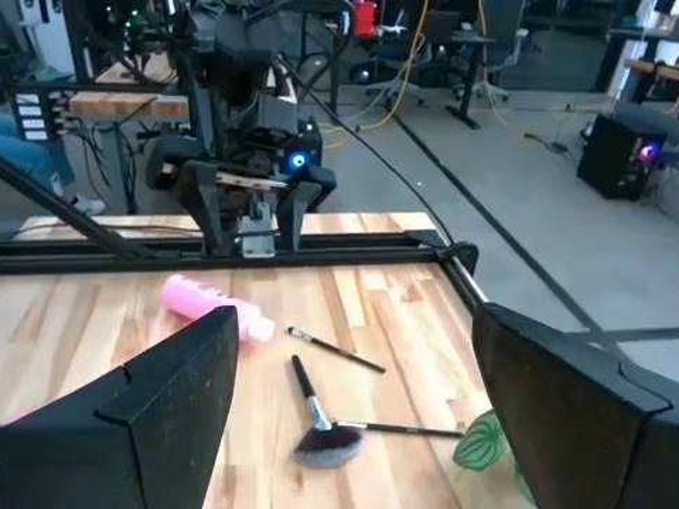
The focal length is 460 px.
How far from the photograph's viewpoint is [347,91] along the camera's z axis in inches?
194.68

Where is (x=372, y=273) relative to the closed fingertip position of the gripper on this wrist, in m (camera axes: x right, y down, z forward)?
(0.046, 0.013, 0.645)

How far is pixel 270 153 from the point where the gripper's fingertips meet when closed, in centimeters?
37.4

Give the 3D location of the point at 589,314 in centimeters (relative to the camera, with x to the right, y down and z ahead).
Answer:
(114.2, 27.5, 214.7)

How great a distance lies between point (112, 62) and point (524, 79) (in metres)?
4.904

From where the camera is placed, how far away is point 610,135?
129.56 inches

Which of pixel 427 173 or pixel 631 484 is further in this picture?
pixel 427 173

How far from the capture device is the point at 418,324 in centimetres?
65.5

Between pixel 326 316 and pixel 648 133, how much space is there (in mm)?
3308

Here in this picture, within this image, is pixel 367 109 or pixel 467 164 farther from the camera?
pixel 367 109

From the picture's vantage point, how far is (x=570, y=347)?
85 millimetres

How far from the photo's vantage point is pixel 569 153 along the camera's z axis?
4.061 m

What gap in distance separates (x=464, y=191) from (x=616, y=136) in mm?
1127

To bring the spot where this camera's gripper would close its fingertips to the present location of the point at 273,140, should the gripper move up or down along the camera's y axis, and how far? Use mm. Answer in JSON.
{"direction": "up", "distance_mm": 127}

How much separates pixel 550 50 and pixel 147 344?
19.466 ft

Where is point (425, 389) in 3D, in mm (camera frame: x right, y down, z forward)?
(101, 161, 554)

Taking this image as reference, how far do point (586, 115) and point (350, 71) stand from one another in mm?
2587

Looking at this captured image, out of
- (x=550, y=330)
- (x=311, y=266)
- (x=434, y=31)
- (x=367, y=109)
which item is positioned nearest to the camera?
(x=550, y=330)

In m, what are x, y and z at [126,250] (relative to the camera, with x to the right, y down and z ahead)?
(-0.324, -0.005, 0.689)

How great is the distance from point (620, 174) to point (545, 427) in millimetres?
3699

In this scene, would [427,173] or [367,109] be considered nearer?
[427,173]

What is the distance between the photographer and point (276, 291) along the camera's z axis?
693 millimetres

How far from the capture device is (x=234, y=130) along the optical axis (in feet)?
1.453

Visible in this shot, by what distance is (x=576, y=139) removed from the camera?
4333 millimetres

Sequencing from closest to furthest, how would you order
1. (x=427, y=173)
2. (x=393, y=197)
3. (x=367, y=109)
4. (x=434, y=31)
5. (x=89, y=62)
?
1. (x=89, y=62)
2. (x=393, y=197)
3. (x=427, y=173)
4. (x=434, y=31)
5. (x=367, y=109)

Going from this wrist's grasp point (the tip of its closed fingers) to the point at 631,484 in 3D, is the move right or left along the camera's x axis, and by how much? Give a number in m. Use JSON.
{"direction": "right", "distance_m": 0.035}

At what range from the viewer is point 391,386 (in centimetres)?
55.4
